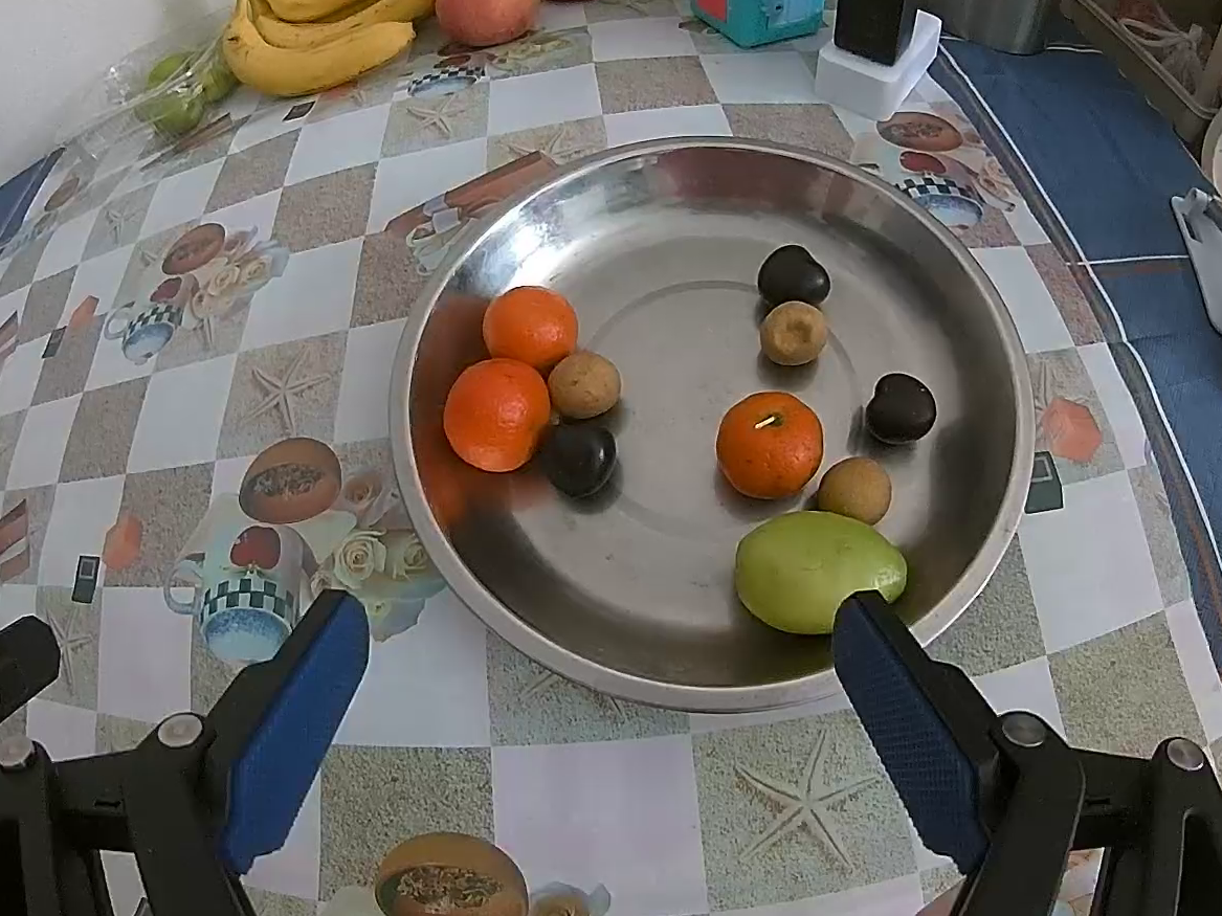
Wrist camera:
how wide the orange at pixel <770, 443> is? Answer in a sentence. The true width of the orange at pixel <770, 443> is 3.6 cm.
